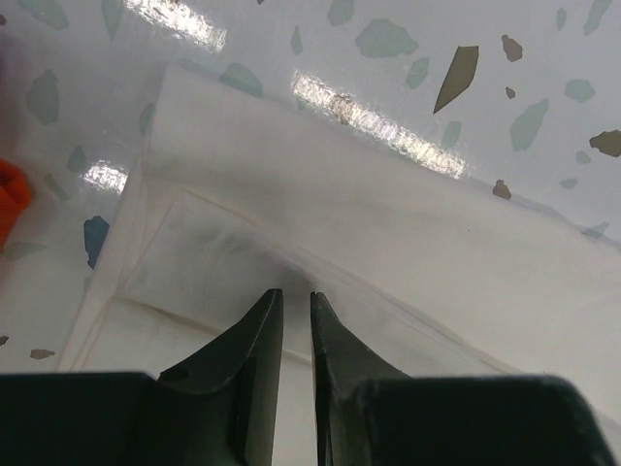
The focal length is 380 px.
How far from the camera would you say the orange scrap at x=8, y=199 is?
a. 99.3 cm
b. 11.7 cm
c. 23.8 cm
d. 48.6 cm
b. 11.7 cm
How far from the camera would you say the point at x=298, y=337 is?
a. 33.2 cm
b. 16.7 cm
b. 16.7 cm
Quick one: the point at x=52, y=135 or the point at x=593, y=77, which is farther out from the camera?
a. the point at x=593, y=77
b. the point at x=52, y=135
a. the point at x=593, y=77
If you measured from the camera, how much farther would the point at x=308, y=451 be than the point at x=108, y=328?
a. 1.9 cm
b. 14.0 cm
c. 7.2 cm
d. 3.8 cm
d. 3.8 cm
